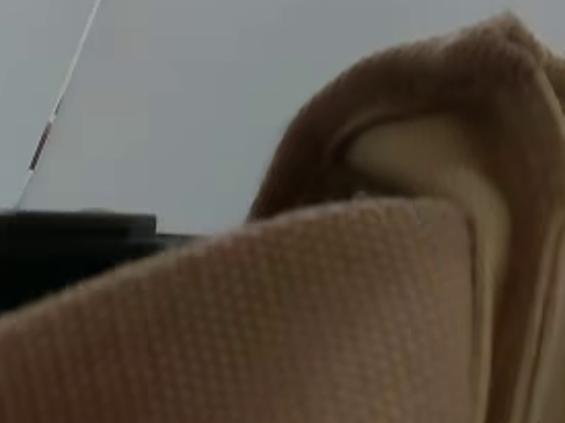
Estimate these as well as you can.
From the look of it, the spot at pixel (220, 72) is 83.9 cm from the camera.
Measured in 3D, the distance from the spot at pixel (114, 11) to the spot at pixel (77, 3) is 2.7 cm.
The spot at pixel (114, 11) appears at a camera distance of 91.6 cm.
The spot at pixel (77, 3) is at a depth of 90.9 cm.
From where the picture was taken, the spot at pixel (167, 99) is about 86.4 cm away.
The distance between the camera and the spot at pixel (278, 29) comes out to 82.0 cm.
